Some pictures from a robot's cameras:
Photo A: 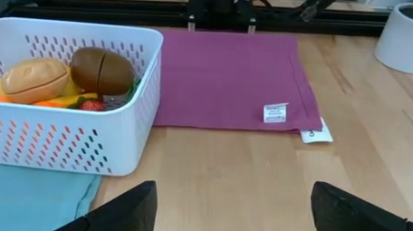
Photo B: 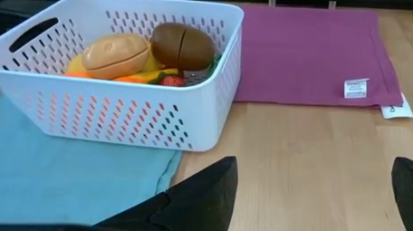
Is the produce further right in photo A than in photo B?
no
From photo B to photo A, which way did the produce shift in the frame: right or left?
left
